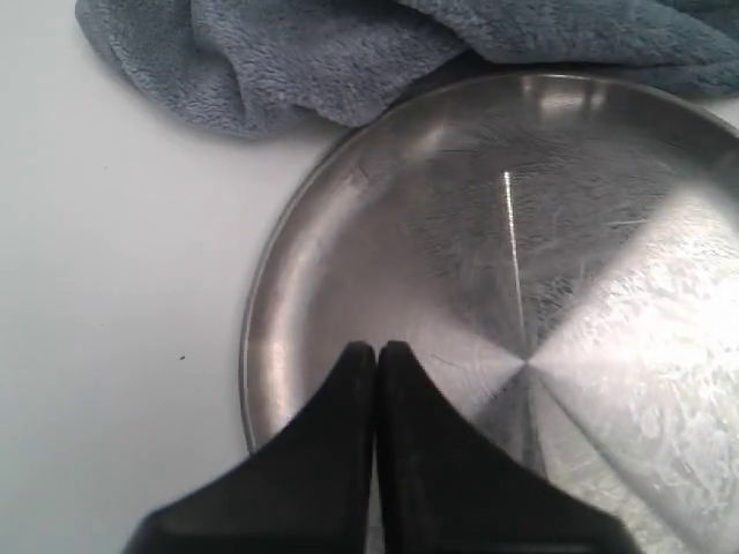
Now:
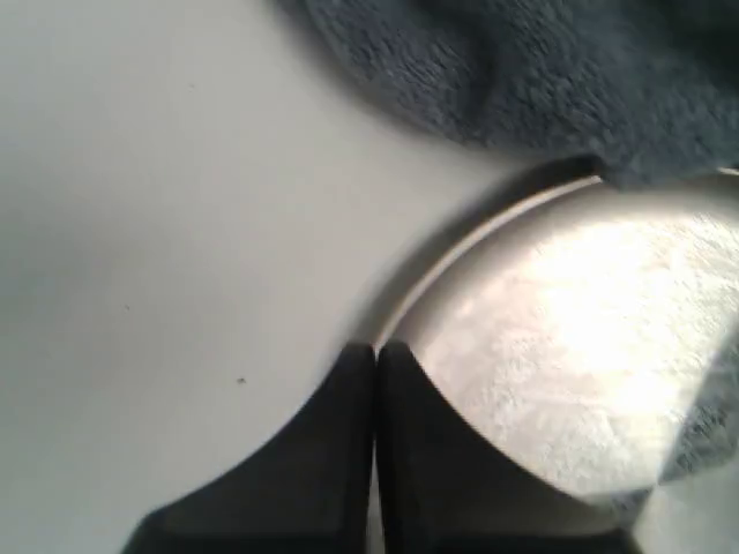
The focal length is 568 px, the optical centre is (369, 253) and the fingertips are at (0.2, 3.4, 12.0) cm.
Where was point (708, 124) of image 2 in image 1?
[361, 52]
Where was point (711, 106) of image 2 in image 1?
[364, 40]
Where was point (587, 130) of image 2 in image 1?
[274, 90]
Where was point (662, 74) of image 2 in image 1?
[322, 35]
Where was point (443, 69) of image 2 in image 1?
[216, 91]
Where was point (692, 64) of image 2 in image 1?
[351, 18]
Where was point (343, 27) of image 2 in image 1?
[156, 91]
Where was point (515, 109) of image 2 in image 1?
[245, 96]
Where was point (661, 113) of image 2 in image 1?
[319, 59]
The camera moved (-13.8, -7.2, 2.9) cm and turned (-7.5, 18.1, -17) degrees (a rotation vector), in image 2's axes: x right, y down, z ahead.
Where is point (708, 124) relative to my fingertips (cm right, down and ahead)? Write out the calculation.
Same point in image 1: (361, 52)
Lens distortion: small
Without the rotation = (361, 52) rotated by (7.5, -18.1, 17) degrees = (250, -67)
Disparity in x = 250 - 708 = -458 px
Pixels from centre = 250 - 369 = -119 px
Depth = (focal length × move right - pixels from centre × move ahead) / disparity = (568 × (-13.8) - (-119) × 2.9) / (-458) = (-7838.4 - (-345.1)) / (-458) = -7493.3 / (-458) = 16.4 cm
Right of the camera = (x - centre x) × depth / focal length = (708 - 369) × 16.4 / 568 = 9.8 cm
Down from the camera = (y - centre y) × depth / focal length = (124 - 253) × 16.4 / 568 = -3.7 cm
From the fingertips = (right, down, depth) - fingertips = (9.8, -3.7, 16.4) - (0.2, 3.4, 12.0) = (9.6, -7.1, 4.4) cm
Between the fingers? no
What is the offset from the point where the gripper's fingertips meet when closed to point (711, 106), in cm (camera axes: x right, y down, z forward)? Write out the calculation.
Same point in image 1: (364, 40)
Lens distortion: small
Without the rotation = (364, 40) rotated by (7.5, -18.1, 17) degrees = (257, -78)
Disparity in x = 257 - 711 = -454 px
Pixels from centre = 257 - 369 = -112 px
Depth = (focal length × move right - pixels from centre × move ahead) / disparity = (568 × (-13.8) - (-112) × 2.9) / (-454) = (-7838.4 - (-324.8)) / (-454) = -7513.6 / (-454) = 16.5 cm
Right of the camera = (x - centre x) × depth / focal length = (711 - 369) × 16.5 / 568 = 9.9 cm
Down from the camera = (y - centre y) × depth / focal length = (106 - 253) × 16.5 / 568 = -4.3 cm
From the fingertips = (right, down, depth) - fingertips = (9.9, -4.3, 16.5) - (0.2, 3.4, 12.0) = (9.7, -7.7, 4.5) cm
Between the fingers? no
